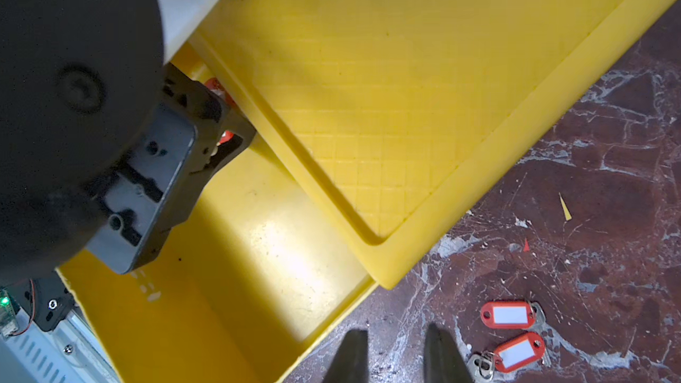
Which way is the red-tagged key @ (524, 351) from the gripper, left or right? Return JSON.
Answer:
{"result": "right"}
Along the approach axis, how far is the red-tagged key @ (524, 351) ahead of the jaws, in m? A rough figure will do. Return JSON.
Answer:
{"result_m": 0.15}
